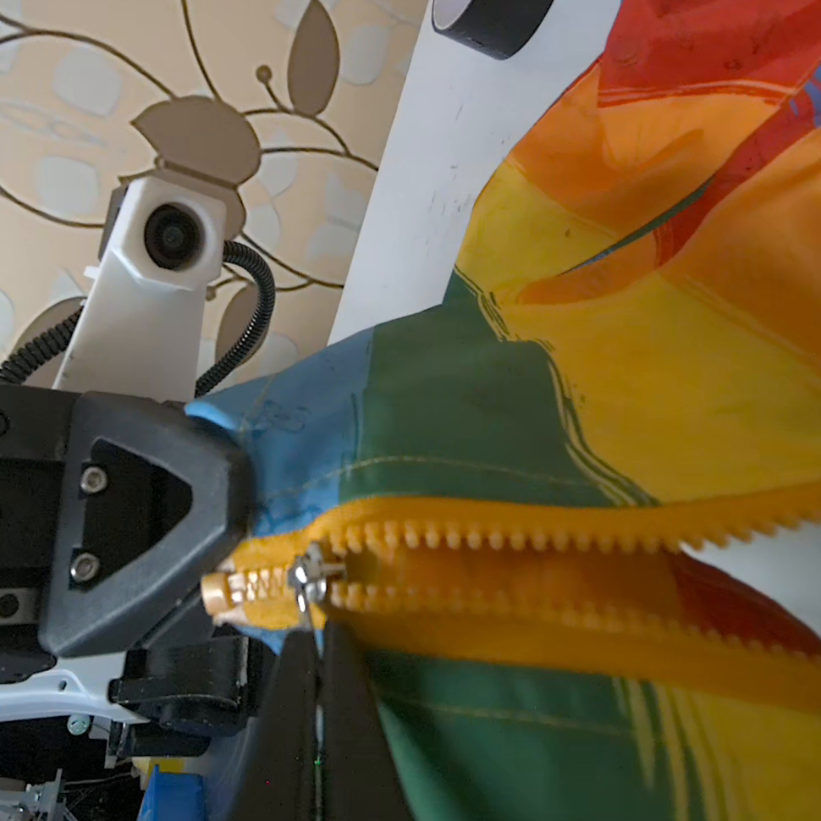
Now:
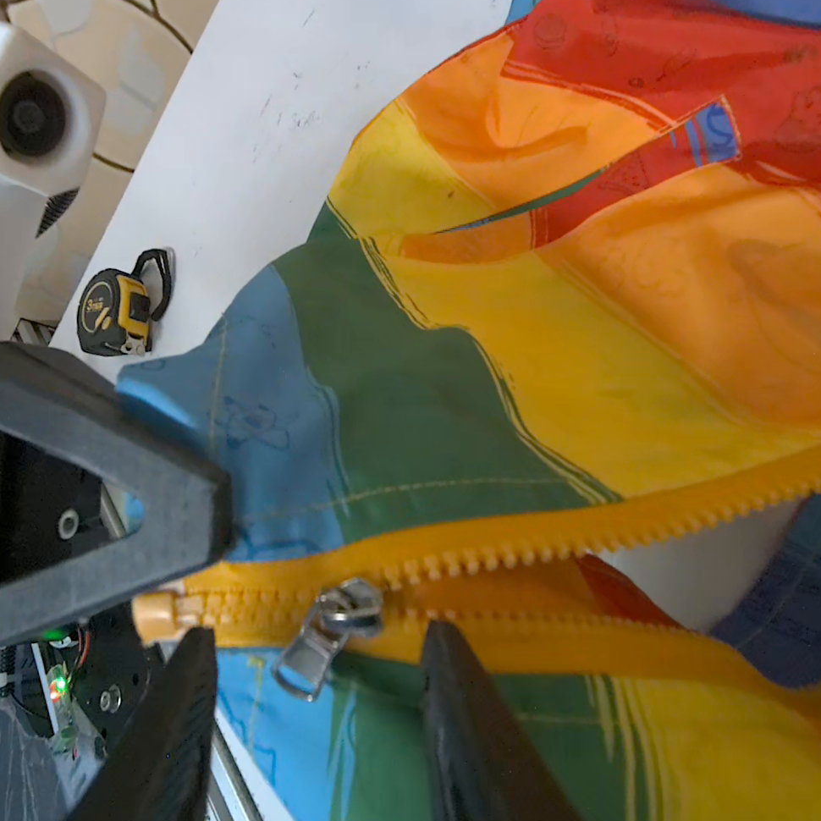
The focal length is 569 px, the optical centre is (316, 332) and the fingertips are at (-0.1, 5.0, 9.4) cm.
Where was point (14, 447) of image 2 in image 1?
[156, 479]
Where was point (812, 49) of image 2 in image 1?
out of view
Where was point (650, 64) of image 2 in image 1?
[737, 43]
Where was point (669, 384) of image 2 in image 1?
[795, 390]
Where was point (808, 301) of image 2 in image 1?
out of view
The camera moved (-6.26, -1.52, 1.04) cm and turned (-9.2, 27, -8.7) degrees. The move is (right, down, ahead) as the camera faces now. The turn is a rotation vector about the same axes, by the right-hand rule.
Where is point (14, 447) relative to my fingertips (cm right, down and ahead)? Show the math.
Match in image 1: (156, 479)
Lens distortion: small
Corrected for the turn = (156, 479) rotated by (9.2, -27, 8.7) degrees = (-219, 356)
Parallax in x = -219 − 14 = -233 px
Pixels from centre = -219 − 316 = -535 px
Depth = (focal length × move right − pixels from centre × move ahead) / parallax = (569 × (-6.26) − (-535) × 1.04) / (-233) = (-3561.94 − (-556.4)) / (-233) = -3005.54 / (-233) = 12.9 cm
Right of the camera = (x − centre x) × depth / focal length = (14 − 316) × 12.9 / 569 = -6.8 cm
Down from the camera = (y − centre y) × depth / focal length = (447 − 332) × 12.9 / 569 = 2.6 cm
Offset = (right, down, depth) − fingertips = (-6.8, 2.6, 12.9) − (-0.1, 5.0, 9.4) = (-6.7, -2.4, 3.5) cm
Between the fingers? no
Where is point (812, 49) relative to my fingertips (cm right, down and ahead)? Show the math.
Match in image 1: out of view, so can't triangulate
Depth ≈ 17.0 cm
Right of the camera ≈ 14.8 cm
Down from the camera ≈ -7.9 cm
Offset = (right, down, depth) − fingertips = (14.8, -7.9, 17.0) − (-0.1, 5.0, 9.4) = (14.9, -12.9, 7.6) cm
Between the fingers? no
